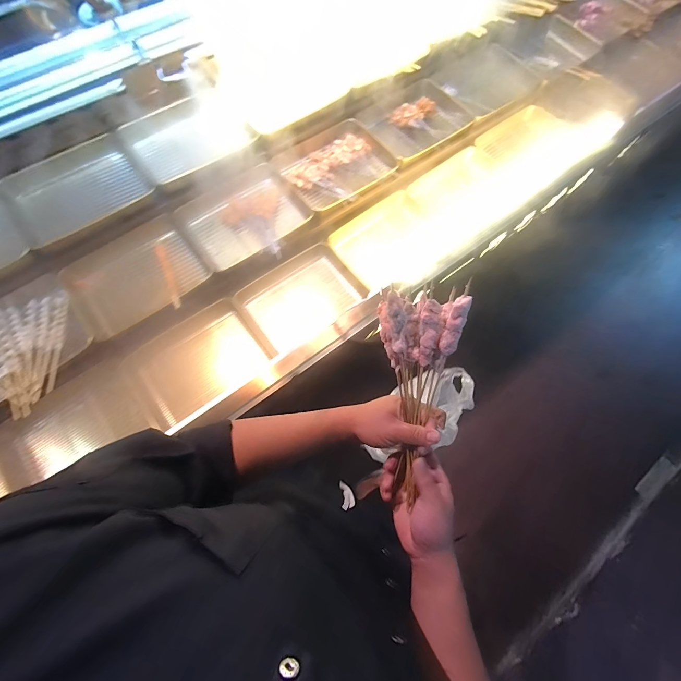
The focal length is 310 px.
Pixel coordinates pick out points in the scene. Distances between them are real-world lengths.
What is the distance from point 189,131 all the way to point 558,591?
2.33 m

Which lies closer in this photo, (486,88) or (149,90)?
(149,90)

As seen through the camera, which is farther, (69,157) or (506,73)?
(506,73)

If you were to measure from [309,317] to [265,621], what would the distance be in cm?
90.5

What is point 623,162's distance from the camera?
1.28m

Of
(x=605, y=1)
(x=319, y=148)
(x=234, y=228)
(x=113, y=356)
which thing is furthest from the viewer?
(x=605, y=1)

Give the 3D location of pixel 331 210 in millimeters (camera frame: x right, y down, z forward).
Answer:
(-28, -401, 966)

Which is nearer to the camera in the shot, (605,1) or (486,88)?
(486,88)

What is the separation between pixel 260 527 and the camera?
0.27 metres

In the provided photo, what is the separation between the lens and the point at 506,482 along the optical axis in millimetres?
1590

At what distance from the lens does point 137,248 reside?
955mm

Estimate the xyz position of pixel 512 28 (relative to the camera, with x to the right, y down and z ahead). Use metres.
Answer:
(0.690, -1.248, 1.255)

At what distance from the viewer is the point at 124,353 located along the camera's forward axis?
87.2 centimetres

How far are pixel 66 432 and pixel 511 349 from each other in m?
1.90

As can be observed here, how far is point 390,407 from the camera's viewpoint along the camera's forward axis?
0.42 metres

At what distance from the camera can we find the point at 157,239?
37.90 inches

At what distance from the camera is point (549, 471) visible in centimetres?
157.3

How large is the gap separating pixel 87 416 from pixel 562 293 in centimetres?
211.2

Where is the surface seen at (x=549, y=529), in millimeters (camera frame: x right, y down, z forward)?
(988, 892, 1483)

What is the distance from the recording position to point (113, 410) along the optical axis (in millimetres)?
923

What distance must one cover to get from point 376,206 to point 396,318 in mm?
880

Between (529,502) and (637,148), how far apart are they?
1.62 meters

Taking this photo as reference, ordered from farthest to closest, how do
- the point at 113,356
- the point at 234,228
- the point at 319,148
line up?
the point at 319,148
the point at 234,228
the point at 113,356
